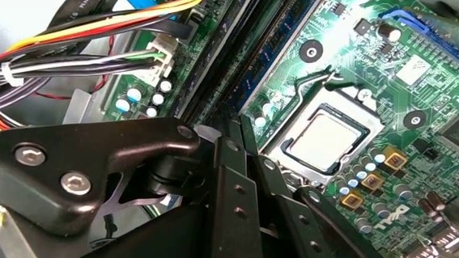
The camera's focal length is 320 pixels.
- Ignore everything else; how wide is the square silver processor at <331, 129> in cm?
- 5.5 centimetres.
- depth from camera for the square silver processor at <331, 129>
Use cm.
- 18.1 centimetres.
